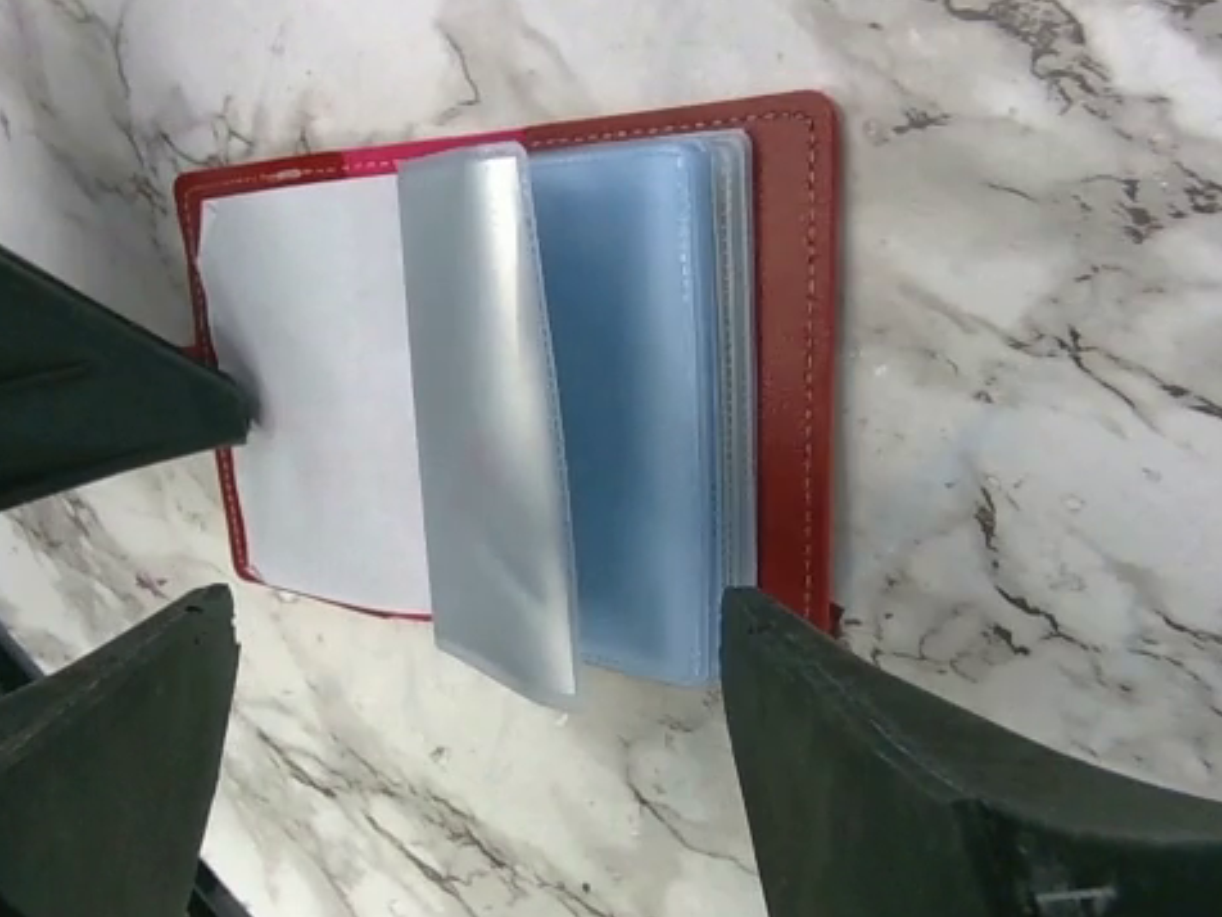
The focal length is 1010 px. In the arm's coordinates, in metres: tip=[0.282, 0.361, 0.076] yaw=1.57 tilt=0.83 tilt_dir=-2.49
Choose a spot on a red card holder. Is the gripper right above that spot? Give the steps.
Red card holder: at (789, 124)
Going straight down, the gripper lands at: (552, 568)
Error right in the image ~ 0.025 m
Error up in the image ~ 0.070 m
Image right, in the arm's axes = (cos(yaw), sin(yaw)) = (cos(1.57), sin(1.57)) = (0.001, 1.000)
Image up, in the arm's axes = (-sin(yaw), cos(yaw)) = (-1.000, 0.001)
Move = error right * image right + error up * image up = 0.025 * (0.001, 1.000) + 0.070 * (-1.000, 0.001) = (-0.070, 0.025) m
New position = tip + move = (0.282, 0.361) + (-0.070, 0.025) = (0.212, 0.386) m
Distance to move = sqrt((-0.070)**2 + 0.025**2) = 0.074 m
Lined up (within 0.02 m)? 0.074 >= 0.02, so no
